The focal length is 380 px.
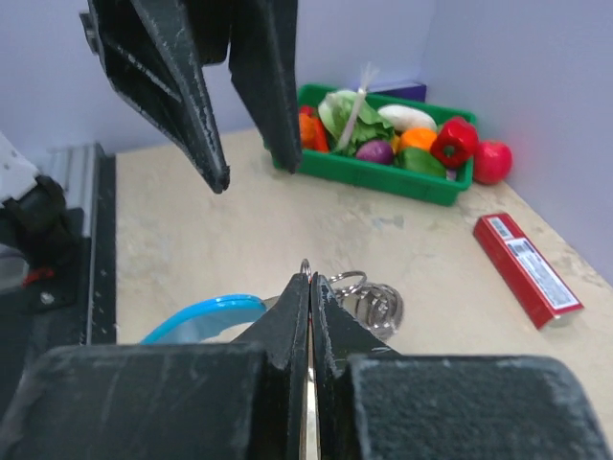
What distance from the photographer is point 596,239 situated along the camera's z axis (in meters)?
0.573

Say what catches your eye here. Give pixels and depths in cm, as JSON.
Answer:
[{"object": "long red box", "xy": [525, 264], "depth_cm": 53.6}]

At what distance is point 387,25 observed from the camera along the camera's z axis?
79.6cm

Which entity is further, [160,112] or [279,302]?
[160,112]

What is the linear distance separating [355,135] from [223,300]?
1.864 feet

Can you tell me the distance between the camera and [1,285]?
1.753ft

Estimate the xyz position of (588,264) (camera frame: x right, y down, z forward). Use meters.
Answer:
(0.434, 0.046, 0.588)

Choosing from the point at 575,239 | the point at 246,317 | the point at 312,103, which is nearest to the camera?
the point at 246,317

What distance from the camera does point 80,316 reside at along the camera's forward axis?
1.677 ft

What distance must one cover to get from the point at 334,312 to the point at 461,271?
526 mm

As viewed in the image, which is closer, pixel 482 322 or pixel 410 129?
pixel 482 322

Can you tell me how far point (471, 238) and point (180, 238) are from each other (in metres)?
0.478

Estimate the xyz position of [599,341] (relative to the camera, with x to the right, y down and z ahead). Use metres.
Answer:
(0.385, 0.143, 0.503)

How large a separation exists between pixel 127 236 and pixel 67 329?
0.563 ft

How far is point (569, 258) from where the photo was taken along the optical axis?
0.596m

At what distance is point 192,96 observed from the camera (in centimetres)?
13.7

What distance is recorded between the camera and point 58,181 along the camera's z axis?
69.2 cm

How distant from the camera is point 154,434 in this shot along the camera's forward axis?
2.9cm
